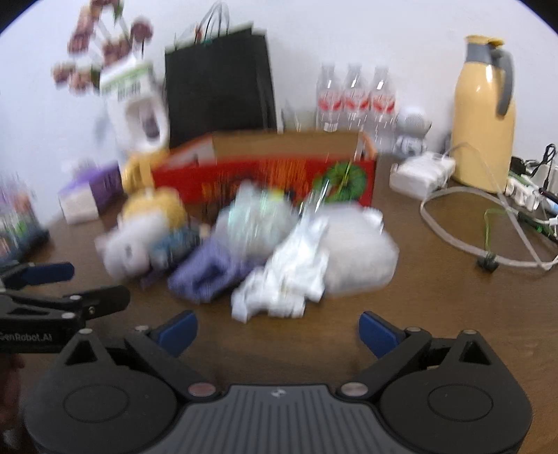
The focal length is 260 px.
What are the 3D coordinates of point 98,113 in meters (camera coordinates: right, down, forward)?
(-0.670, -0.514, 0.689)

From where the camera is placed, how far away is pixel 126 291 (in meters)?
0.16

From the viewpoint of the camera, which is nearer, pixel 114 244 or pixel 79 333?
pixel 79 333

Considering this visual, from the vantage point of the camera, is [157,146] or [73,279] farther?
[157,146]

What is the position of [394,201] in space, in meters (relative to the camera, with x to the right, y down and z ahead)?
(0.166, -0.073, 0.343)

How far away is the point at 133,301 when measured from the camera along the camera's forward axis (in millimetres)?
218

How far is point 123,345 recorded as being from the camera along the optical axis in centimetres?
7.5

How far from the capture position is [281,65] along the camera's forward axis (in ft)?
1.72

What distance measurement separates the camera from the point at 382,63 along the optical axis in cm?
46.3

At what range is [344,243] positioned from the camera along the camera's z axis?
19.4 cm

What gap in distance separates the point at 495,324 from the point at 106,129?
1.12 meters

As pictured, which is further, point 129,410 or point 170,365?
point 170,365

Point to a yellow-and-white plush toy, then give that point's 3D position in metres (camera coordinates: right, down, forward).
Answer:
(140,237), at (-0.141, -0.015, 0.237)

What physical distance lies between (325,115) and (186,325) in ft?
1.86

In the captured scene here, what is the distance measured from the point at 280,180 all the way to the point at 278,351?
0.23m

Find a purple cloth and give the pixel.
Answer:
(206, 272)

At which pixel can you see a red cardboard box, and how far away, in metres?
[265,174], 0.327 metres

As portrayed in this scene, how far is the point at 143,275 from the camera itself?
0.806 feet

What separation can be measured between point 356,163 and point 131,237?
0.880 feet

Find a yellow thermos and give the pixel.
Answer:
(485, 115)

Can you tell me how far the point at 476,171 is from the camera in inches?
14.25
